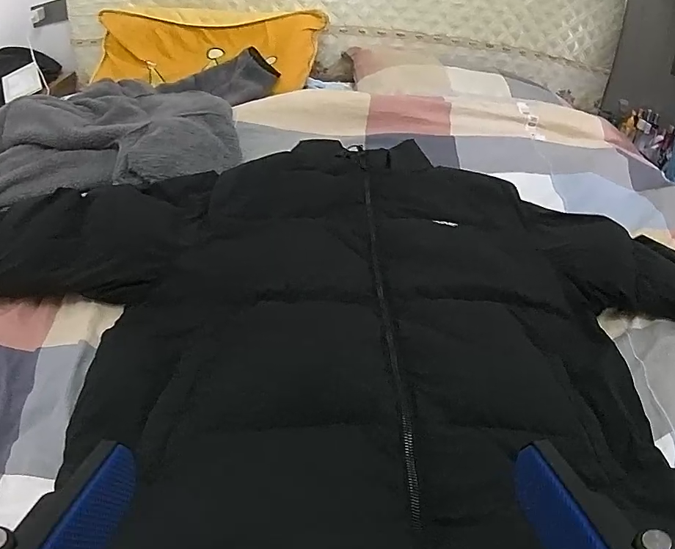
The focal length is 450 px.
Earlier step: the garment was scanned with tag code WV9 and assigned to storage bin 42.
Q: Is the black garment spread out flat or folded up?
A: Spread out flat
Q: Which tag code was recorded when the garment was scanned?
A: Tag code WV9
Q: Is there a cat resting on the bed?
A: No, there is no cat on the bed.
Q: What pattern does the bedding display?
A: The bedding displays a pattern of multicoloured checks.
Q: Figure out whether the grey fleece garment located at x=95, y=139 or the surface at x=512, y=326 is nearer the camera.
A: the surface at x=512, y=326
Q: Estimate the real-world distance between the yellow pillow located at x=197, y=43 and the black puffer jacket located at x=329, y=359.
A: 104.3 cm
